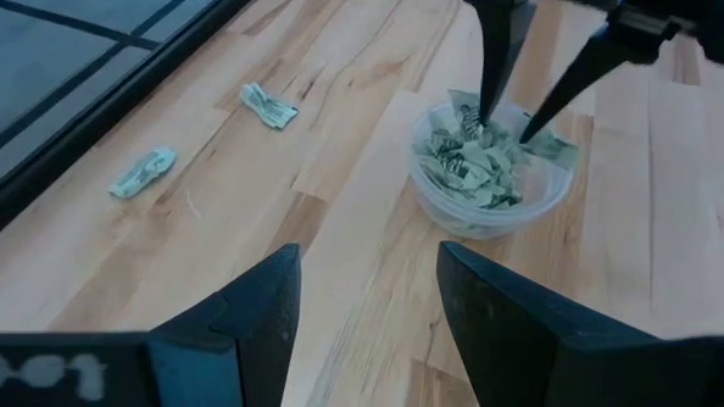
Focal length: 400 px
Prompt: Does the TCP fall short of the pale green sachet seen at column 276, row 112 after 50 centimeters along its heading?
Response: no

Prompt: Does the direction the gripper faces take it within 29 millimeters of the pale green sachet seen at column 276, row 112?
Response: no

